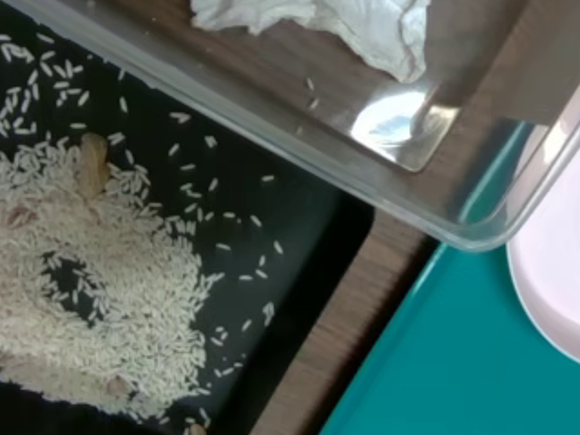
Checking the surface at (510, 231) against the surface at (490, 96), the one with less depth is the surface at (510, 231).
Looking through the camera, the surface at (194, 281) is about 0.307 metres away.
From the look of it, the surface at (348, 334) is 0.317 metres from the camera.
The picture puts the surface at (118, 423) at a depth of 0.322 metres.
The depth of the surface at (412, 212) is 0.204 metres.
